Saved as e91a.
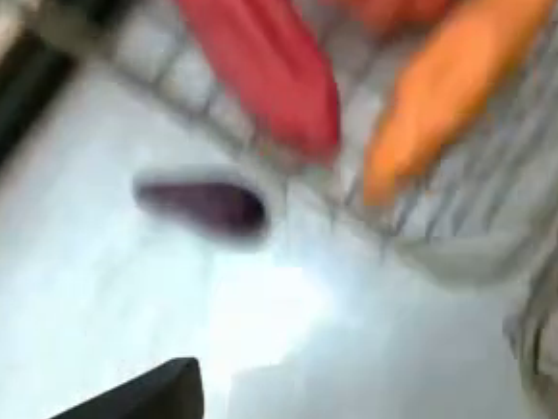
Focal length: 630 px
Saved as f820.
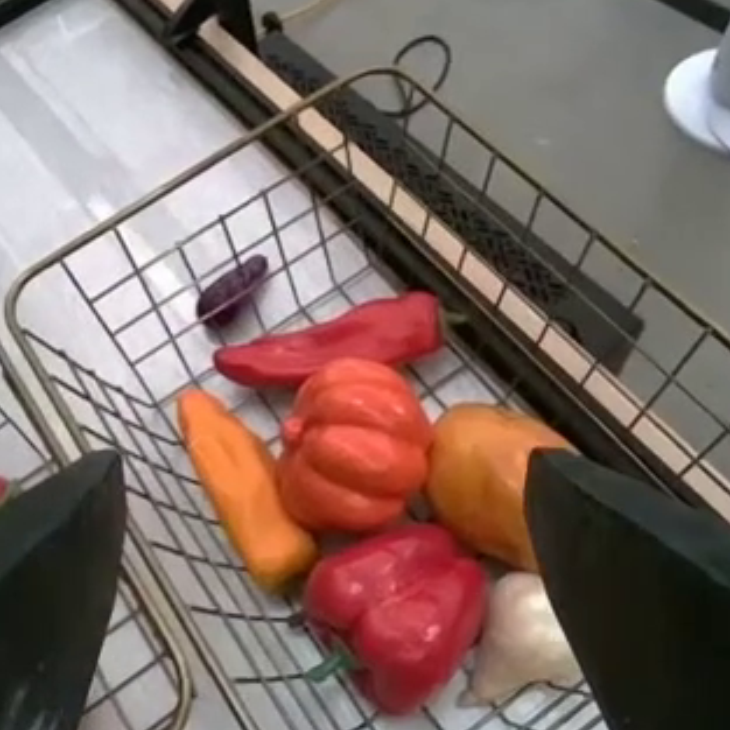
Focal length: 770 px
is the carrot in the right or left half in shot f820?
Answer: Left.
